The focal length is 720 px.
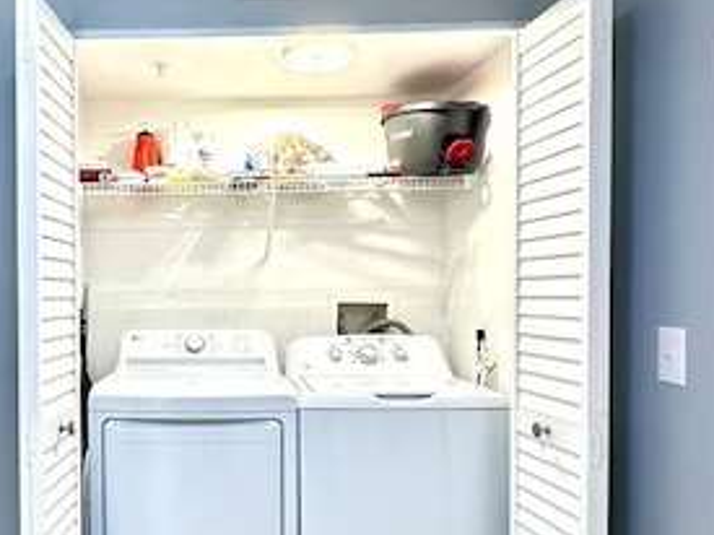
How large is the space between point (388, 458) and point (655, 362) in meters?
0.80

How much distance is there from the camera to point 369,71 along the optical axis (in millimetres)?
2824

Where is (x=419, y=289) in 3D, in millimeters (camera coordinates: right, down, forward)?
(224, 98, 3096)

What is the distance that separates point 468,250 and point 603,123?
3.28 feet

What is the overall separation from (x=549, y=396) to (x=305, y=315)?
1125 millimetres

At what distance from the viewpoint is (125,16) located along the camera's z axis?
217cm

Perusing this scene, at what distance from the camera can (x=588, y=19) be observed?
1.99 m

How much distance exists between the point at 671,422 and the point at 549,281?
46cm

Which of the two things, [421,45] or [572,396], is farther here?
[421,45]

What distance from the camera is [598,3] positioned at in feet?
6.55

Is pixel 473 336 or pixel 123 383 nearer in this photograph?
pixel 123 383

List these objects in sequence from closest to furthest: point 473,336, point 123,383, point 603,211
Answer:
point 603,211 → point 123,383 → point 473,336

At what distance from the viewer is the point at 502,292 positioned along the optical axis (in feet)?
8.55

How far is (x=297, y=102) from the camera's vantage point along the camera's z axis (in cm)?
309

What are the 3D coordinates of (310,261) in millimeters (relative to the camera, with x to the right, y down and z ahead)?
(-213, -22, 3017)

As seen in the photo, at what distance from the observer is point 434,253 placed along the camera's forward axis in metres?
3.12

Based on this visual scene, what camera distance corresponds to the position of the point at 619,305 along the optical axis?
2165mm

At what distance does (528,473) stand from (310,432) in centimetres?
65

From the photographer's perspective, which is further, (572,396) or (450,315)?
(450,315)

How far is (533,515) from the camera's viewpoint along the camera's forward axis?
7.33 ft

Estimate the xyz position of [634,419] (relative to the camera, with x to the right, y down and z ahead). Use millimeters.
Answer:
(690, 405, 2084)

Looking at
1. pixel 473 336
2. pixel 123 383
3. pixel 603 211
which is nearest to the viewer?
pixel 603 211

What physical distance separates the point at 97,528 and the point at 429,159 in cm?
173
